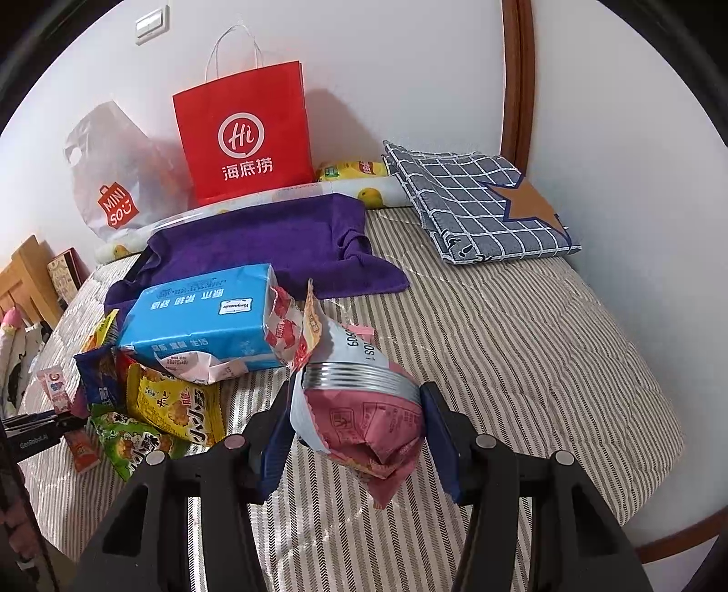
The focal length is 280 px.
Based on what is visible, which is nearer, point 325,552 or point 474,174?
point 325,552

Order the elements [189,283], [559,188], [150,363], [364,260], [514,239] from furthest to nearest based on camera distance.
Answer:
[559,188], [514,239], [364,260], [189,283], [150,363]

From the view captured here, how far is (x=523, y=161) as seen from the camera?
50.9cm

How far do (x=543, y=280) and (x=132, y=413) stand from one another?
46.8 centimetres

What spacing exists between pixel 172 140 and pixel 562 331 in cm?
77.5

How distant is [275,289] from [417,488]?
0.616 ft

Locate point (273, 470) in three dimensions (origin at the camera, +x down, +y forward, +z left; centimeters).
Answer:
(4.6, 7.2, 2.6)

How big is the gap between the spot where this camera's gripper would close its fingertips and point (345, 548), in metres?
0.108

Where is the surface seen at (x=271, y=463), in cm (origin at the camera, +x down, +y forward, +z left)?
(4.3, 7.2, 2.6)

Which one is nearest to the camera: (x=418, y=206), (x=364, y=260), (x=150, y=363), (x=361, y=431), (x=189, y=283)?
(x=361, y=431)

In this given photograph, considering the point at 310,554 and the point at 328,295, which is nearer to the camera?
the point at 310,554

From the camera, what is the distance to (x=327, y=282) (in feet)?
0.924

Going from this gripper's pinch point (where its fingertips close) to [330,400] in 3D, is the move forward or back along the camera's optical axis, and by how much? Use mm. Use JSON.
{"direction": "back", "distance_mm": 44}

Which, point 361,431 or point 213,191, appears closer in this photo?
point 361,431

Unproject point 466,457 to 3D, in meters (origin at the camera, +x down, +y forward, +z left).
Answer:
(0.040, 0.068, -0.030)

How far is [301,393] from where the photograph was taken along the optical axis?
3.23 inches

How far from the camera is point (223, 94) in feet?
1.007

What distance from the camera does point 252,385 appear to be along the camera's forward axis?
0.219 m

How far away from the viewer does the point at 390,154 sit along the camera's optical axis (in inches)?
16.48

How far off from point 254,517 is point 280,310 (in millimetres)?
156

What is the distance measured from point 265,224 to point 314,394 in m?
0.397

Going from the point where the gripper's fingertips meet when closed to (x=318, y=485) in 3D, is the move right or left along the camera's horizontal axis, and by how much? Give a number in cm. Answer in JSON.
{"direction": "left", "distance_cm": 2.8}

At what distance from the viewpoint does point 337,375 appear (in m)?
0.091

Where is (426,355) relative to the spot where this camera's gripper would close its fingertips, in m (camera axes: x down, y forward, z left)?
(-0.002, 0.110, -0.057)

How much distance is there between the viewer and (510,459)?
0.064 m

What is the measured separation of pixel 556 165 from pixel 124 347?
0.744 m

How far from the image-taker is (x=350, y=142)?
1.690ft
